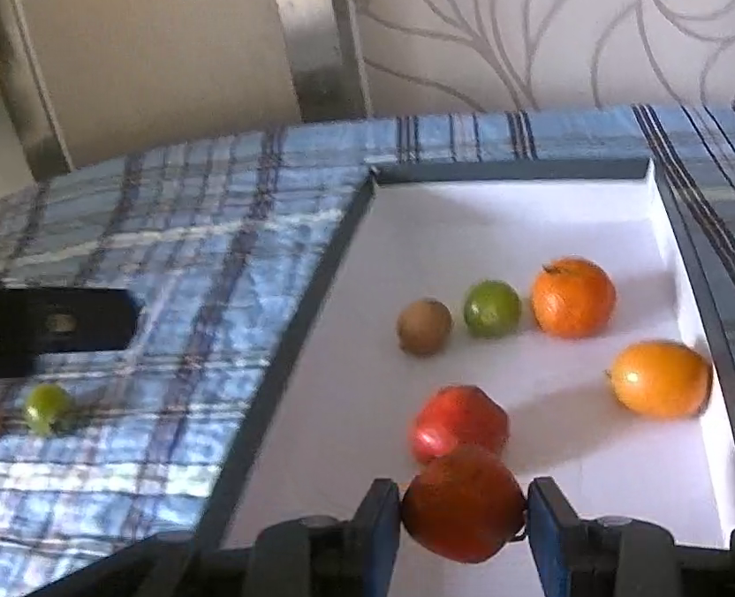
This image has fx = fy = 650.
> am i right that the small brown fruit at (425, 326) is further from camera than point (459, 517)
Yes
> So how far away from us is the white tray at (520, 215) in this picture?
Roughly 37.6 cm
> What's the range from the camera to point (614, 543)?
Roughly 8.8 cm
> How far away from the viewer does the red apple at (460, 420) sit?
Roughly 22.1 cm
> Measure how far the oval orange fruit at (662, 376) and the red-orange fruit at (463, 502) are from each other.
Roughly 13.4 cm
> If I'm looking through this camera, how far away is the green fruit at (48, 407)?
Roughly 30.0 cm
> Is it more than 90 cm from the camera to point (602, 185)?
No
> Which has more distance from the camera: the orange mandarin at (571, 297) or the red-orange fruit at (463, 502)?
The orange mandarin
